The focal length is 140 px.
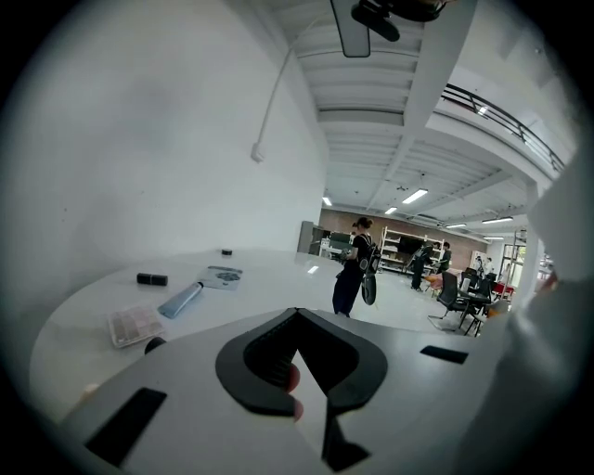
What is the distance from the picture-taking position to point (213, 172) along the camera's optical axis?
0.526 meters

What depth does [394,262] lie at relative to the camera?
461.4cm

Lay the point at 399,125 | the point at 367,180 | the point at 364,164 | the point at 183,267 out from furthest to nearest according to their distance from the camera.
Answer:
the point at 367,180 → the point at 364,164 → the point at 399,125 → the point at 183,267

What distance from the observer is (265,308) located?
27.7cm

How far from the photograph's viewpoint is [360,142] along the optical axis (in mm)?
2014

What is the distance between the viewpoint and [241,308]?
10.11 inches

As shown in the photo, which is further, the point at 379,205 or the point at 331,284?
the point at 379,205

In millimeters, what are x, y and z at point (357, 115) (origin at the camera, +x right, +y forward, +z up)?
(774, 1352, 1574)

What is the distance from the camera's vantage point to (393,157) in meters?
2.091

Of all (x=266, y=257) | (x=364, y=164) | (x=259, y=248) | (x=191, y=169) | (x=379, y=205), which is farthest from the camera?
(x=379, y=205)

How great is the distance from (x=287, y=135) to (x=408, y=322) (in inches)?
125.04

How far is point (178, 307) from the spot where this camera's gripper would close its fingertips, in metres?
0.245

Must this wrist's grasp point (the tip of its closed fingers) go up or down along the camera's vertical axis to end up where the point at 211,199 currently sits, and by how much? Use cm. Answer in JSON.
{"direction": "up", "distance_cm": 22.8}

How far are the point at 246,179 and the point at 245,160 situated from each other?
10.3 cm

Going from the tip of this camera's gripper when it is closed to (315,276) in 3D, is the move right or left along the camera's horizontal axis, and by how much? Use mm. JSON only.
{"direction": "right", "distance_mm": 67}

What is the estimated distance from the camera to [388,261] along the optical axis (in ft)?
15.446

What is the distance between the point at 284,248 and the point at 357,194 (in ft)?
12.951

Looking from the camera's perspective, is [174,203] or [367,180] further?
[367,180]

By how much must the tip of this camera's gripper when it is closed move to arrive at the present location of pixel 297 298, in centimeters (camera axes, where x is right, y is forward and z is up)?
(-0.6, 23.9, -10.1)

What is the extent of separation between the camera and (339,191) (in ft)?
14.680

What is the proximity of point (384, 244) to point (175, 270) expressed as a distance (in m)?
5.469

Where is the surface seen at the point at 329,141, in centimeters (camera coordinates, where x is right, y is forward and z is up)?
(60.5, 222.3, 178.8)

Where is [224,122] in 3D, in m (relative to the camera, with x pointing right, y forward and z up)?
(-0.332, 0.489, 0.533)

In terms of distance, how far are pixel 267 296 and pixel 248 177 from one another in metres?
0.675

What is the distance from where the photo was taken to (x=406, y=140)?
140.7cm

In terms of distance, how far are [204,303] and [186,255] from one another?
1.136 ft

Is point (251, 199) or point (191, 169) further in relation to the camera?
point (251, 199)
